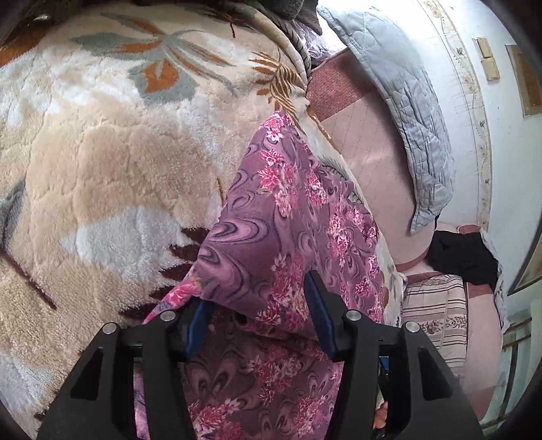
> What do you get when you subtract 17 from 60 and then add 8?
Fifty-one (51)
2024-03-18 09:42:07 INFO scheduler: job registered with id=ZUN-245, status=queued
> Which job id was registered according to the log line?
The registered job id is ZUN-245.
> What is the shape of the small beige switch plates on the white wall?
Rectangular
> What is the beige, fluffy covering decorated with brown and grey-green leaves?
Blanket
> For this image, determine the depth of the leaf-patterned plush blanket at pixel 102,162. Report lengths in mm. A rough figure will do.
roughly 71 mm
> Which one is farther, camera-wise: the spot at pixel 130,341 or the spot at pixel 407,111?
the spot at pixel 407,111
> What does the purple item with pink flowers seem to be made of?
It seems to be made of soft, thin fabric.
